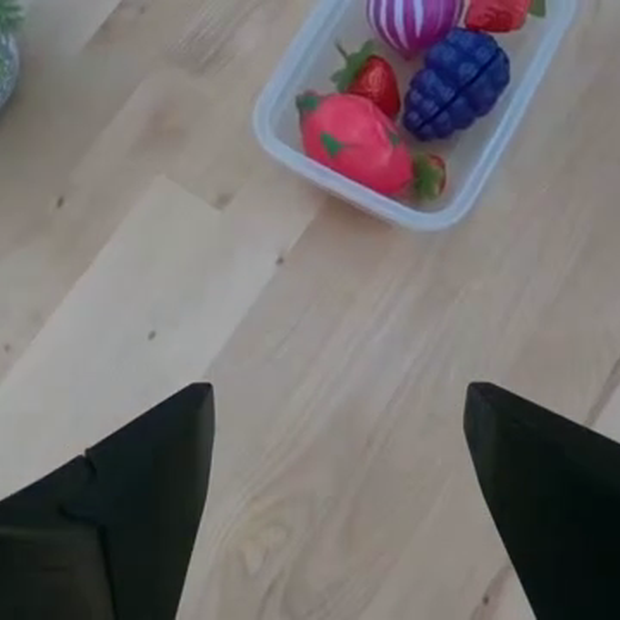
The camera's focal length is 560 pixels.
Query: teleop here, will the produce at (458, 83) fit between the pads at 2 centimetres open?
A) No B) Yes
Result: A) No
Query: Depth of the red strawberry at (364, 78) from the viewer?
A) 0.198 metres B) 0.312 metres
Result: B) 0.312 metres
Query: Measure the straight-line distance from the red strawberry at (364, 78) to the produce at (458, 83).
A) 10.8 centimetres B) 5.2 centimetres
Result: B) 5.2 centimetres
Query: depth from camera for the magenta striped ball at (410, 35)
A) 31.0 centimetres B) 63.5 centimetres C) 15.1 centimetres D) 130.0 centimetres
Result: A) 31.0 centimetres
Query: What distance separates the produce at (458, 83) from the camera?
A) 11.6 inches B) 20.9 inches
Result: A) 11.6 inches
